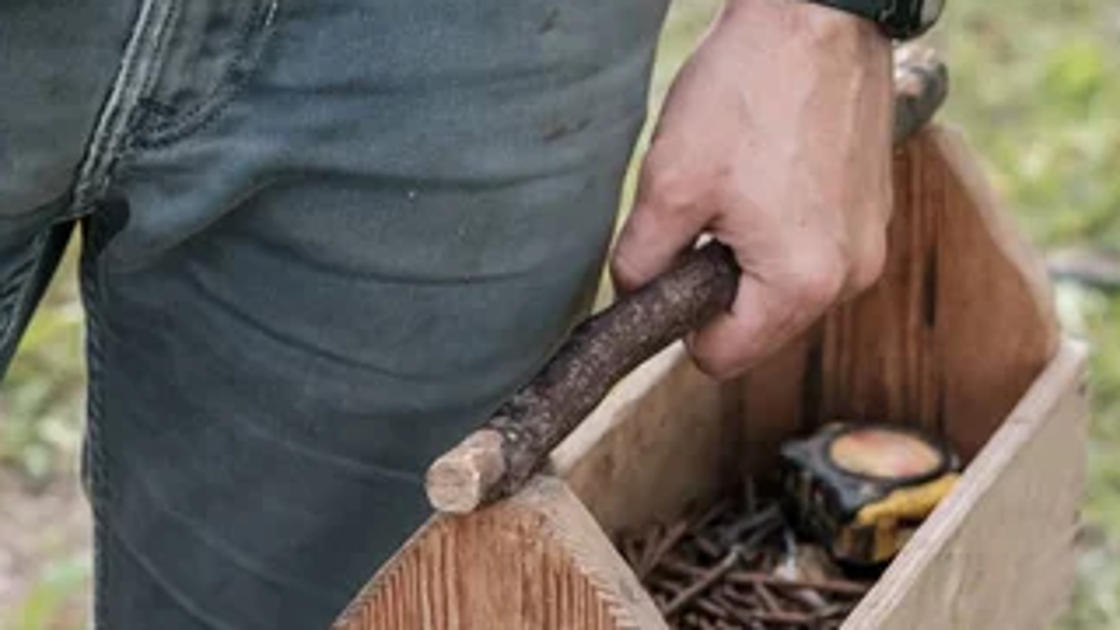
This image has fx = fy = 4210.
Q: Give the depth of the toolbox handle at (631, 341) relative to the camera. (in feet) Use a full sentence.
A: The toolbox handle at (631, 341) has a depth from the camera of 5.0 feet.
